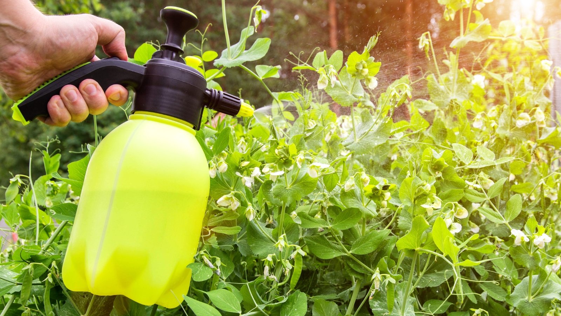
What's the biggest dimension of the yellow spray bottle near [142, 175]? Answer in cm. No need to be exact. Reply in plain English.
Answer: About 27 cm, I think.
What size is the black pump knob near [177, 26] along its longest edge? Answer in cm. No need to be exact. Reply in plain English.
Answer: Around 4 cm, longest side.
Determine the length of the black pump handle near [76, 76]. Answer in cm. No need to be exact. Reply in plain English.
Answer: Roughly 13 cm.
